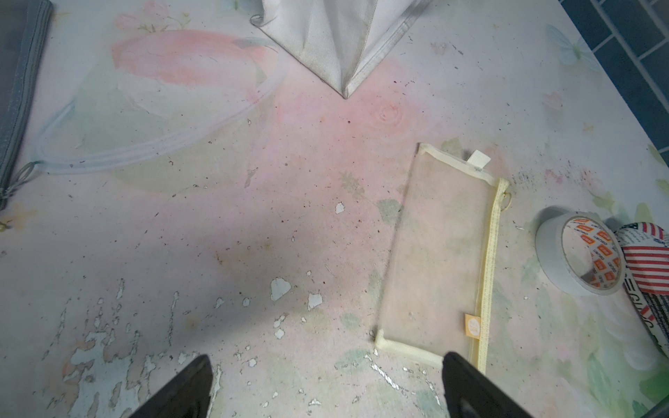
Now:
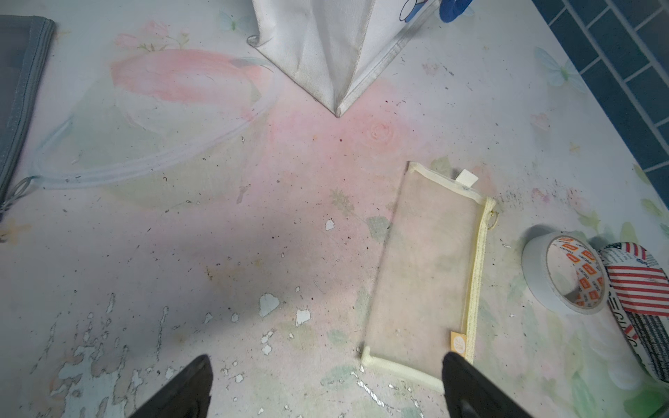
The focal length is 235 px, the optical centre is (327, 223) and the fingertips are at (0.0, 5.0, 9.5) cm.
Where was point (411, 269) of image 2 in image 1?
[423, 252]
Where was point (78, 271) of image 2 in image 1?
[86, 257]
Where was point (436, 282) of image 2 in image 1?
[449, 265]
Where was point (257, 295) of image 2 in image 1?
[268, 280]
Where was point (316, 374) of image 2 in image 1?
[330, 357]
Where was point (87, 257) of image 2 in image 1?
[94, 243]
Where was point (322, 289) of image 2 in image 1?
[334, 273]
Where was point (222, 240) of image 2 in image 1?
[230, 225]
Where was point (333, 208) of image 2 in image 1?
[343, 191]
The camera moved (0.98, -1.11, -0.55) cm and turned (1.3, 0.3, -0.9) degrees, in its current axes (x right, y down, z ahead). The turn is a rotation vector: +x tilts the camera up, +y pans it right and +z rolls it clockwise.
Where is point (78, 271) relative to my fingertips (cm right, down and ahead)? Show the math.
Match in image 1: (86, 257)
Lens distortion: small
Corrected for the turn = (86, 257) rotated by (-1.3, -0.3, 0.9) degrees = (82, 259)
Disparity in y = 259 - 271 = -12 px
Pixels from centre = 259 - 223 = 36 px
Depth = (focal length * move down - pixels from centre * move ahead) / disparity = (235 * (-1.11) - 36 * (-0.55)) / (-12) = (-260.85 - (-19.8)) / (-12) = -241.05 / (-12) = 20.1 cm
Right of the camera: about -21.4 cm
Down from the camera: about 3.8 cm
From the fingertips = (right, down, depth) - fingertips = (-21.4, 3.8, 20.1) - (0.0, 5.0, 9.5) = (-21.4, -1.2, 10.6) cm
If I closed now, would that point be between the fingertips? no
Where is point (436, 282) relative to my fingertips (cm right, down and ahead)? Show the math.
Match in image 1: (449, 265)
Lens distortion: small
Corrected for the turn = (449, 265) rotated by (-1.3, -0.3, 0.9) degrees = (447, 272)
Disparity in x = 447 - 436 = 11 px
Pixels from centre = 447 - 327 = 120 px
Depth = (focal length * move right - pixels from centre * move ahead) / disparity = (235 * 0.98 - 120 * (-0.55)) / 11 = (230.3 - (-66)) / 11 = 296.3 / 11 = 26.9 cm
Right of the camera: about 12.6 cm
Down from the camera: about 6.3 cm
From the fingertips = (right, down, depth) - fingertips = (12.6, 6.3, 26.9) - (0.0, 5.0, 9.5) = (12.6, 1.3, 17.4) cm
If I closed now, would that point be between the fingertips? no
